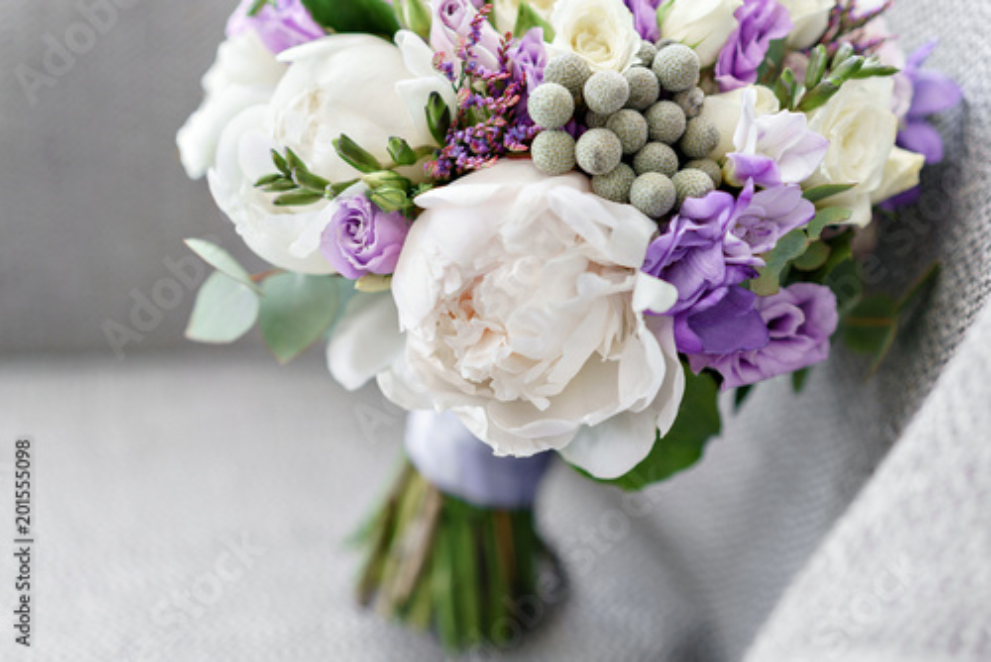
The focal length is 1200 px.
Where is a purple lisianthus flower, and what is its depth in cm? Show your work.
Position in the image: (787, 337)
Opposite edges: (694, 371), (835, 300)
Size in pixels = √((835 - 694)² + (371 - 300)²) = 158 px
True size ≈ 4.5 cm
Depth = focal length · true size / size in pixels = 1200 · 4.5 / 158 = 34.2 cm
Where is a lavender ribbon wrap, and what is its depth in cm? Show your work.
Position in the image: (470, 464)
Opposite edges: (407, 433), (536, 496)
Size in pixels = √((536 - 407)² + (496 - 433)²) = 144 px
True size ≈ 5.7 cm
Depth = focal length · true size / size in pixels = 1200 · 5.7 / 144 = 47.5 cm
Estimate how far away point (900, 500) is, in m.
0.285
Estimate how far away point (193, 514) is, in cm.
56.5
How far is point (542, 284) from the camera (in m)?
0.304
